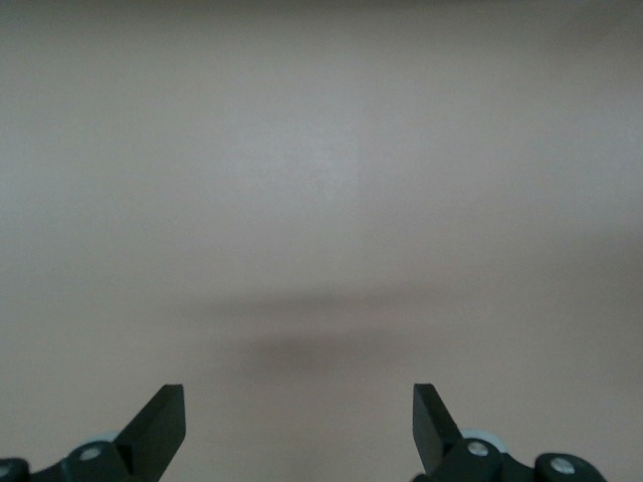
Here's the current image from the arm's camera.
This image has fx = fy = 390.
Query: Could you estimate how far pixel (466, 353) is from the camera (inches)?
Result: 22.4 inches.
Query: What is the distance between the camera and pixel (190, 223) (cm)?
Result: 54.6 centimetres.
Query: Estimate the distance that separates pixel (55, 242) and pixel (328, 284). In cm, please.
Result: 38.9 centimetres.
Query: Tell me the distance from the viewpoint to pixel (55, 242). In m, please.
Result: 0.545 metres.
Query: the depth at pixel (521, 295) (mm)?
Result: 564 millimetres.
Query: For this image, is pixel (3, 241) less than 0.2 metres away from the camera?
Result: No.
